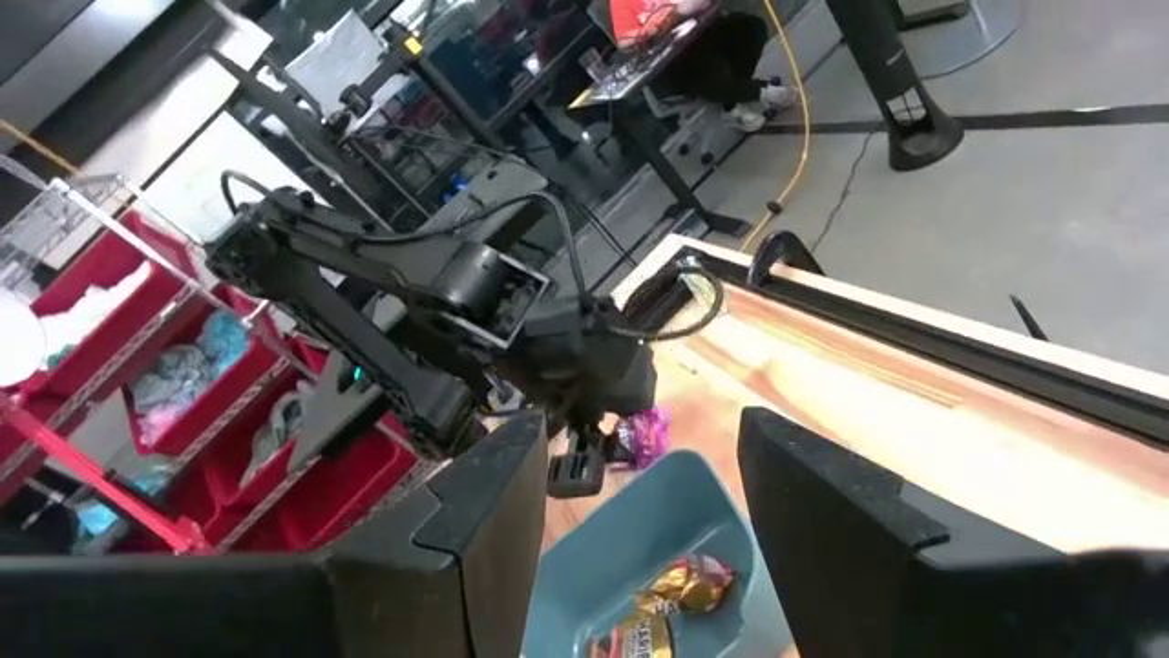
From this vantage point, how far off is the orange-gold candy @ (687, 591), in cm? Its depth is about 42.2 centimeters.
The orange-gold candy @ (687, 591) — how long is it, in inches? About 2.3 inches, I think.
